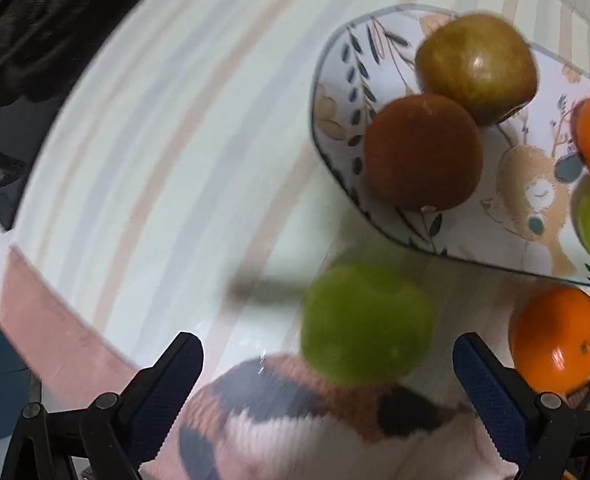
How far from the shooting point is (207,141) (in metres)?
0.180

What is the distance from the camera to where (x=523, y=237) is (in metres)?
0.142

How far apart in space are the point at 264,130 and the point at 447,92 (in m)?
0.104

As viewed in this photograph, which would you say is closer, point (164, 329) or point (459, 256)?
point (459, 256)

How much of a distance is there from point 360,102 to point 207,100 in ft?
0.321

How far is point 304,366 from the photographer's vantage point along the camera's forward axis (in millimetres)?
162

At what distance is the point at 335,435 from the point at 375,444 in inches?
1.00

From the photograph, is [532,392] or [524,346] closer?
[532,392]

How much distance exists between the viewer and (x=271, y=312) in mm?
167

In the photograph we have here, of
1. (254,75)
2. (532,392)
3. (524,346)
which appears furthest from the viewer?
(254,75)

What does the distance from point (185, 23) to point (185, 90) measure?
0.073 m

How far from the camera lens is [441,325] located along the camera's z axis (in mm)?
155

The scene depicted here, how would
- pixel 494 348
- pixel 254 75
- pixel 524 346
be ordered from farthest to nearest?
pixel 254 75 → pixel 494 348 → pixel 524 346

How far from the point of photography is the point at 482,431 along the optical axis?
0.144 meters

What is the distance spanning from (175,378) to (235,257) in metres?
0.091

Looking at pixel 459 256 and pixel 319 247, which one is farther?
pixel 319 247

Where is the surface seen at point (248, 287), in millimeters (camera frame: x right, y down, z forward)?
(-26, 26, 169)

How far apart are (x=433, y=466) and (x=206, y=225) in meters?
0.209

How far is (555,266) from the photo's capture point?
0.128 meters

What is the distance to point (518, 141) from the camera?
0.151 meters

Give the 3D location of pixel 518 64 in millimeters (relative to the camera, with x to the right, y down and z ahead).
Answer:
(101, -84, 99)

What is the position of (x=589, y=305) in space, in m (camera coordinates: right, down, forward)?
(0.155, 0.035, 0.106)

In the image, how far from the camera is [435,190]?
0.112 metres
